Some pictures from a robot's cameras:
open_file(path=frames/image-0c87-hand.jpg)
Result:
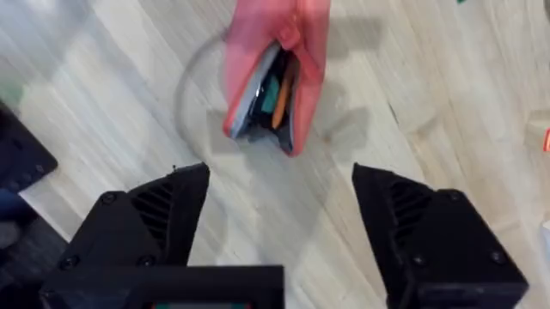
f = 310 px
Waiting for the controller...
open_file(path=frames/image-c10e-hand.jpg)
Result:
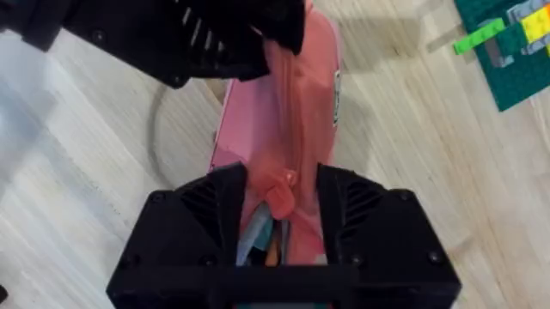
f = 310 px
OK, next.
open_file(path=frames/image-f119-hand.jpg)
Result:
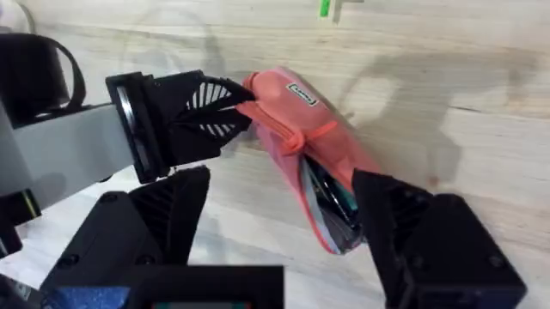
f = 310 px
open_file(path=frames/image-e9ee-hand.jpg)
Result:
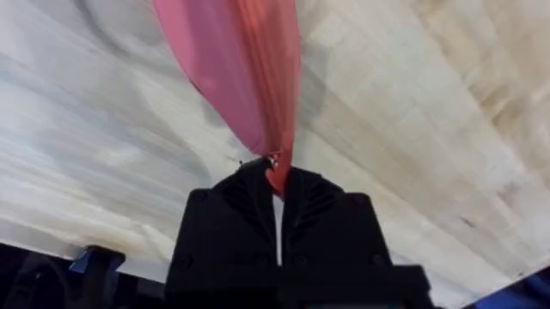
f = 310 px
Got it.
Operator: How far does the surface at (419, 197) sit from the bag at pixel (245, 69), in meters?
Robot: 0.340 meters.
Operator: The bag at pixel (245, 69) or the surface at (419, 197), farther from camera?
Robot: The surface at (419, 197).
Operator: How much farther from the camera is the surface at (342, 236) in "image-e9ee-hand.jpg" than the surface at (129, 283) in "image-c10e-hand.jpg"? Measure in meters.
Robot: 0.040 meters.
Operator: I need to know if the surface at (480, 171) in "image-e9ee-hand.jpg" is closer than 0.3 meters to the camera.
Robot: No.
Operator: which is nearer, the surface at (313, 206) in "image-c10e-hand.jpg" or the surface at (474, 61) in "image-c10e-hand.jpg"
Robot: The surface at (313, 206) in "image-c10e-hand.jpg".
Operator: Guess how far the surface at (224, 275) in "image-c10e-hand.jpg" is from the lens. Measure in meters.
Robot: 0.098 meters.
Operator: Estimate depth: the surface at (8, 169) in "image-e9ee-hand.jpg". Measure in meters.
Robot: 0.282 meters.
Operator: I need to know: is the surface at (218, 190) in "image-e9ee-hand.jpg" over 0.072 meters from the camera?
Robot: Yes.
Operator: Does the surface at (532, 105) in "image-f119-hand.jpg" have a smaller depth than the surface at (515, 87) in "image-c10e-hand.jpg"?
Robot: No.
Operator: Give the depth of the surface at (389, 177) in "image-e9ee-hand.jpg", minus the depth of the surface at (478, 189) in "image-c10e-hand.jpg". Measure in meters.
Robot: 0.089 meters.
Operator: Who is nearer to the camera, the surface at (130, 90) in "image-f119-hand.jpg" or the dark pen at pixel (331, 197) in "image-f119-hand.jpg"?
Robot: The surface at (130, 90) in "image-f119-hand.jpg".
